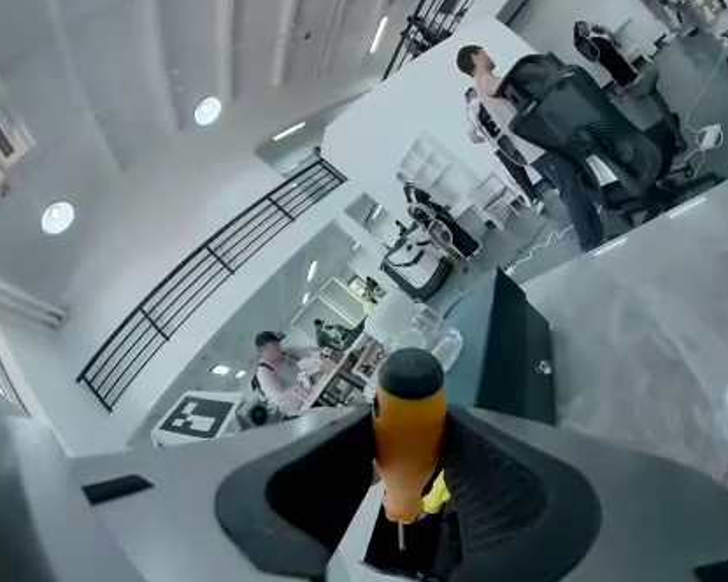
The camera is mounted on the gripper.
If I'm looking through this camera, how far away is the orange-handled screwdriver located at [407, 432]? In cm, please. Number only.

8.8

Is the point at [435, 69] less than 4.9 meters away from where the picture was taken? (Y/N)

Y

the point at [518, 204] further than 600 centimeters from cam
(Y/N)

N

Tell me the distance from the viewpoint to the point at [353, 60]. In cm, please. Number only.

635.9

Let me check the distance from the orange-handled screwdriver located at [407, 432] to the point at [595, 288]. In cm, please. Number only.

42.6

